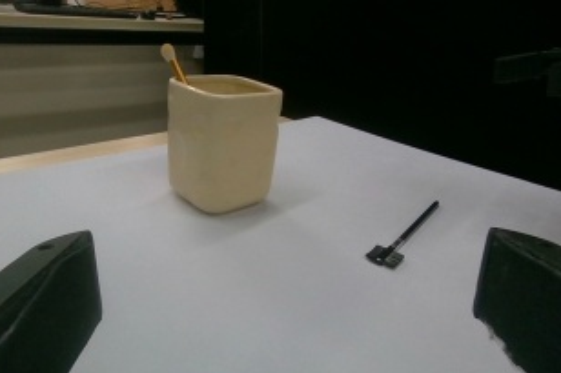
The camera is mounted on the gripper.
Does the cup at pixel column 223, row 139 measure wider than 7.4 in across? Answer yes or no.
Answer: No.
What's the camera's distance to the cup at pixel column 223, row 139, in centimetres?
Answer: About 32.4 cm.
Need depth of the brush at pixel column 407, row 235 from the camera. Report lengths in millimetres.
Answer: About 362 mm.
